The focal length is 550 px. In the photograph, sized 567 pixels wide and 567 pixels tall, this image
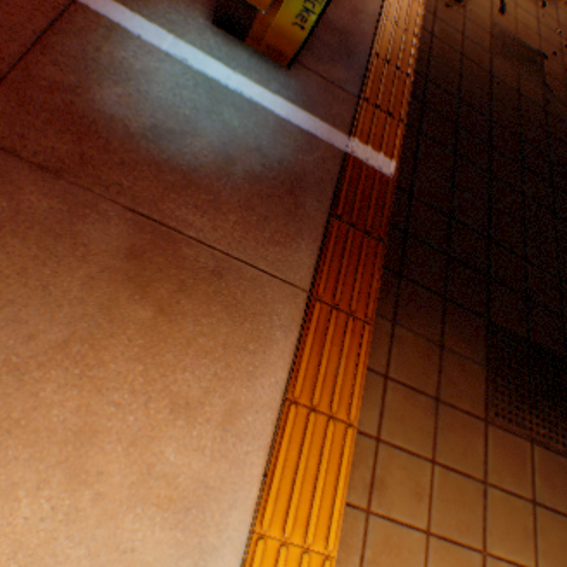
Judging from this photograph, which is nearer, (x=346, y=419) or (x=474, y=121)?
(x=346, y=419)

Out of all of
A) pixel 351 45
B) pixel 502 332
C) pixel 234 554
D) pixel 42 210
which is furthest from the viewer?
pixel 351 45

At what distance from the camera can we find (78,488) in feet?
5.88

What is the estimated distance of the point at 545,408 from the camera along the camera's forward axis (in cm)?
282

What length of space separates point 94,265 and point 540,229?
2.83 meters

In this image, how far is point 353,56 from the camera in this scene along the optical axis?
11.6 ft

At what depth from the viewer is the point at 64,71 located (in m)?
2.51

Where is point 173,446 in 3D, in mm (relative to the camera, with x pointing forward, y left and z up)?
(1967, 373, -565)

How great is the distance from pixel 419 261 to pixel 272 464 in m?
1.39

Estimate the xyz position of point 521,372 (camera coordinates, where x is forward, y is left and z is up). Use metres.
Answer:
(2.87, -1.27, -0.47)

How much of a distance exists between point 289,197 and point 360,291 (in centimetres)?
58

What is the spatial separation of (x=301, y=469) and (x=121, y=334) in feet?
2.74

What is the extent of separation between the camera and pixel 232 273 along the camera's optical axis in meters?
2.39

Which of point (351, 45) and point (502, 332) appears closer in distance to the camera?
point (502, 332)

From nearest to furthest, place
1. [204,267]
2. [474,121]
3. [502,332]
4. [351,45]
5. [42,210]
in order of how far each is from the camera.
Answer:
[42,210]
[204,267]
[502,332]
[351,45]
[474,121]

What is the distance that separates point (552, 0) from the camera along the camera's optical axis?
5.66 meters

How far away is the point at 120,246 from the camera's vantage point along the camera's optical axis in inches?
87.8

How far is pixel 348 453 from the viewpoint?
2211 mm

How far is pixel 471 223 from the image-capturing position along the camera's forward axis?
3272 millimetres

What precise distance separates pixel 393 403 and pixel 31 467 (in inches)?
56.0

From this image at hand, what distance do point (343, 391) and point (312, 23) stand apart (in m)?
1.84

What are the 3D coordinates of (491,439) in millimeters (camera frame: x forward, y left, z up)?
(2576, -997, -741)

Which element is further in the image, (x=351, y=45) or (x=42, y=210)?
(x=351, y=45)
